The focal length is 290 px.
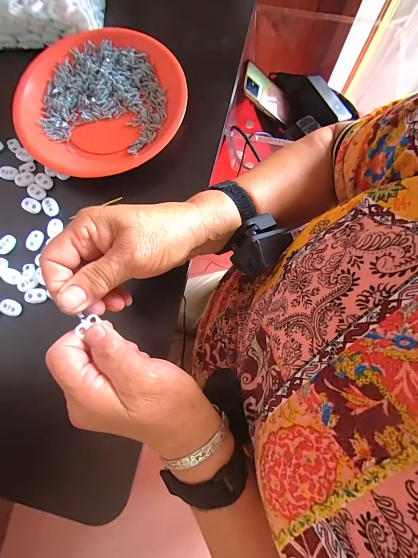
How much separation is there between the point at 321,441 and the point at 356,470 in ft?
0.07

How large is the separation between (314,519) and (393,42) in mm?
891

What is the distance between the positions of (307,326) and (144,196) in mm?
263

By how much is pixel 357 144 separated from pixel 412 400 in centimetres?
21.5

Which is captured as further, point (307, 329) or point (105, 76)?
point (105, 76)

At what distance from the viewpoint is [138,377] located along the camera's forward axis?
0.566 ft

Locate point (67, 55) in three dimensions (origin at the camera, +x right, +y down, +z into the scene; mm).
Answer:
(-171, -270, 346)

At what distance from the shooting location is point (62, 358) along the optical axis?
7.11 inches

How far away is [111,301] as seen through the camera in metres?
0.22

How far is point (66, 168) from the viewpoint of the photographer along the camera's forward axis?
31.1 cm

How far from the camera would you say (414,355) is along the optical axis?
14.5 centimetres

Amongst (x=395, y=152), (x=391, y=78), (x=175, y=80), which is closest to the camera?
(x=395, y=152)

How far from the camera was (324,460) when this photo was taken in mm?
158

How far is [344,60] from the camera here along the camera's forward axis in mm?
629

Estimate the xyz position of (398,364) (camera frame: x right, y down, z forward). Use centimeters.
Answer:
(9.9, 4.5, 14.9)

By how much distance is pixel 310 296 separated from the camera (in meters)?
0.20

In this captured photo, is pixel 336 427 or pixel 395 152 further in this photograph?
pixel 395 152

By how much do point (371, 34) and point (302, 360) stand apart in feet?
2.34

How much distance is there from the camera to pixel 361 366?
15.6cm

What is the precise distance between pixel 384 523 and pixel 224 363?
0.19m

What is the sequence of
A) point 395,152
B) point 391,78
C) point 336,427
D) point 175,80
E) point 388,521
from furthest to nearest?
point 391,78 → point 175,80 → point 395,152 → point 336,427 → point 388,521

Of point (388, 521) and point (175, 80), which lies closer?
point (388, 521)

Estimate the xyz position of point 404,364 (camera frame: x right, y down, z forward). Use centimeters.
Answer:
(10.1, 4.4, 14.8)
